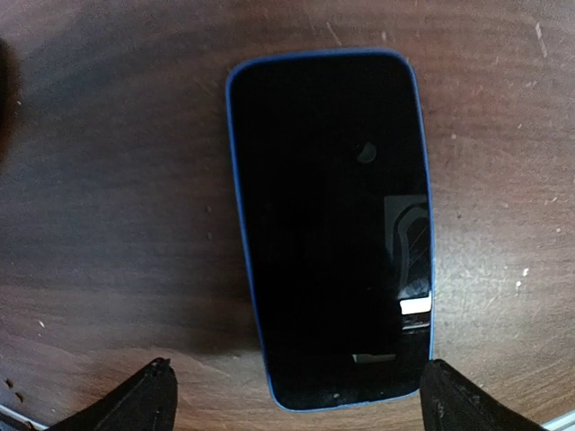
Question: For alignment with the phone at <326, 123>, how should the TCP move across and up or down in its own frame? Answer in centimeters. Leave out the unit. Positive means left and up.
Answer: (-1.0, 7.7)

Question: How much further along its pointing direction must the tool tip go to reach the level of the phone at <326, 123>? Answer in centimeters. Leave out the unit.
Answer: 4.9

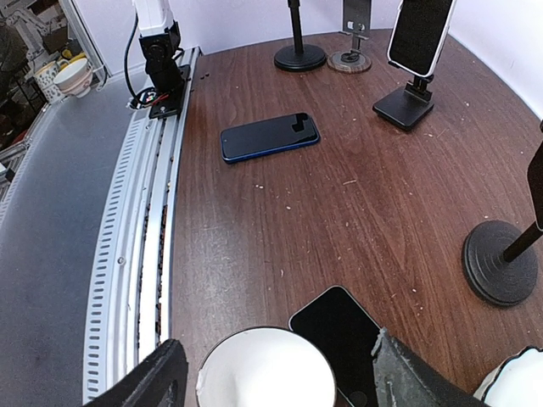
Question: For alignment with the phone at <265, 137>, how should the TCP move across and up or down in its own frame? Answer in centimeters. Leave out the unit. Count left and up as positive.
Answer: (1.9, 0.2)

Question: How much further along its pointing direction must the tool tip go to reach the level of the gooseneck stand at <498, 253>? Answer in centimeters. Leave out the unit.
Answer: 15.6

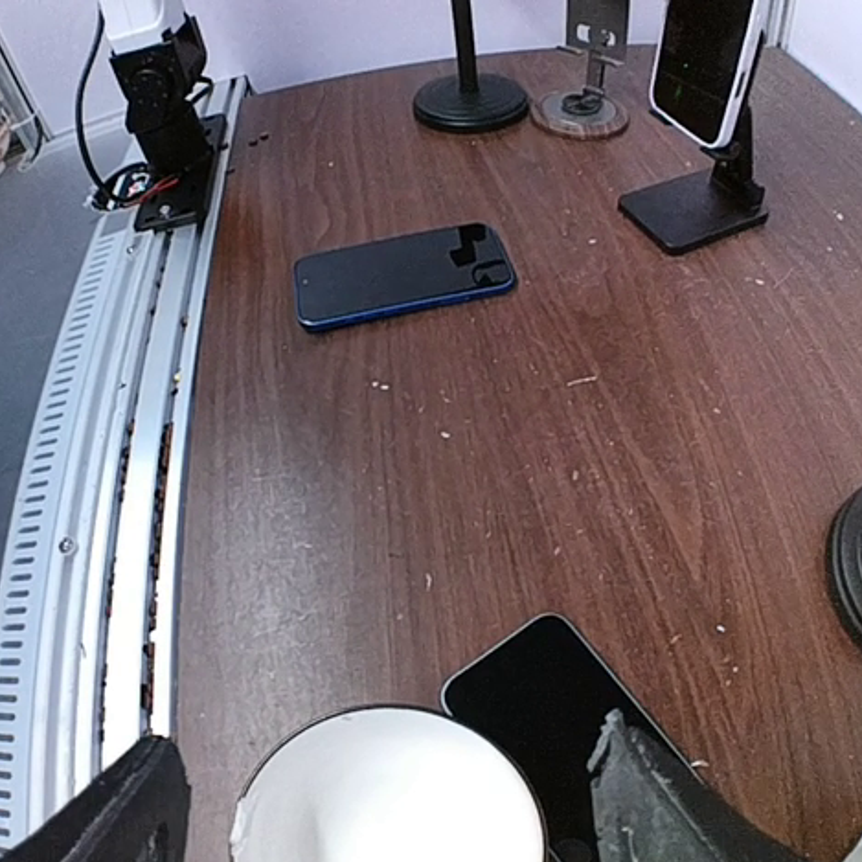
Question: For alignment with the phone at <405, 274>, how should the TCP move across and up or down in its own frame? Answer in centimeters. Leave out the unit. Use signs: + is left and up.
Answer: (-1.4, 2.1)

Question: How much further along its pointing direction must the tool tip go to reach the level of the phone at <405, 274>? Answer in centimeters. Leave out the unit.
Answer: 36.6

